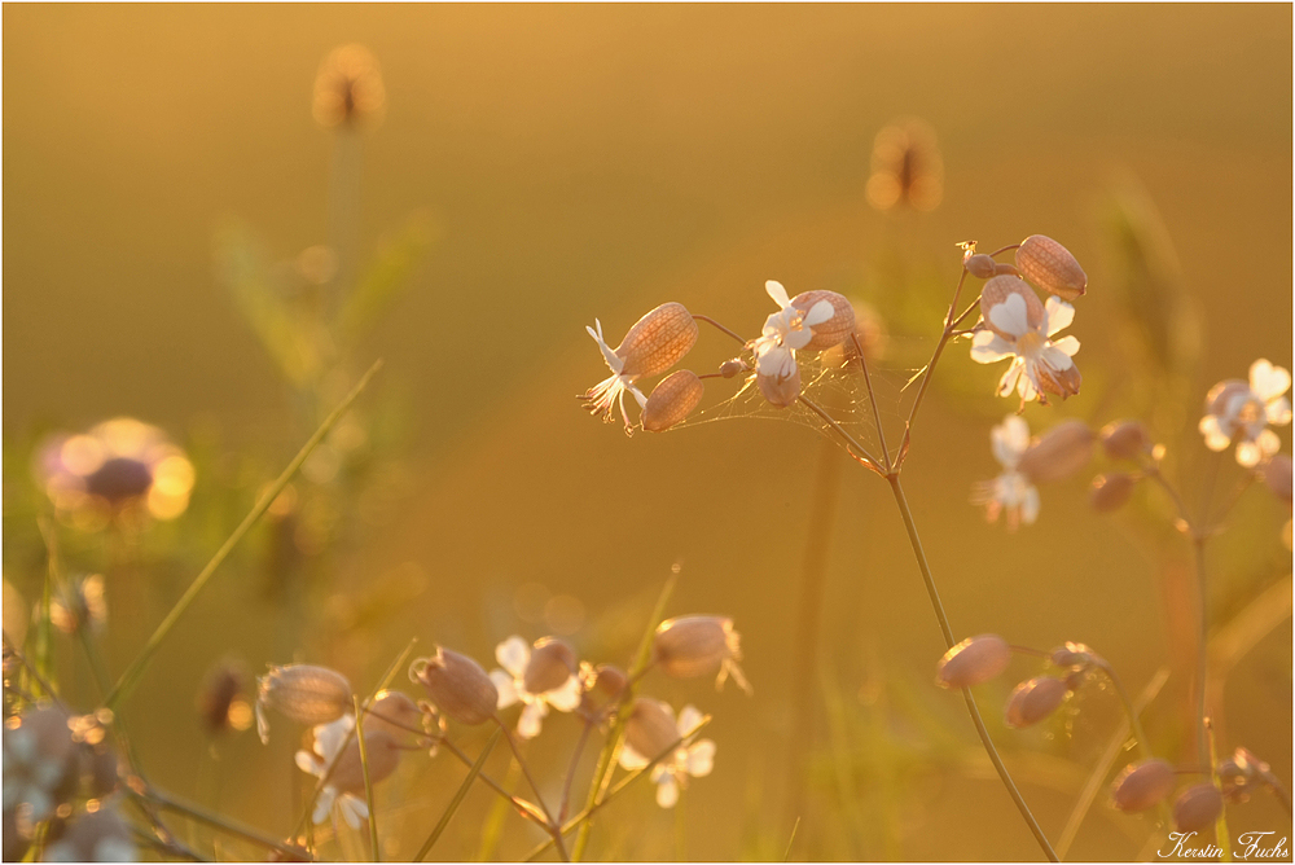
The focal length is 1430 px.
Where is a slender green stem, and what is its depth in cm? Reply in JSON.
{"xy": [228, 547], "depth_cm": 21.3}
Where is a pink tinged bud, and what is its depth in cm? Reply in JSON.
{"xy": [698, 648], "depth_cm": 23.9}
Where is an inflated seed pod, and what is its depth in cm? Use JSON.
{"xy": [456, 685], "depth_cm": 22.5}
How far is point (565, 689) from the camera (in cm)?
22.7
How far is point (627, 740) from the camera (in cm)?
23.8
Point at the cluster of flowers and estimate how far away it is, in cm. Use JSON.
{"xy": [497, 693], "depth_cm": 23.0}
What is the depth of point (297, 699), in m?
0.230
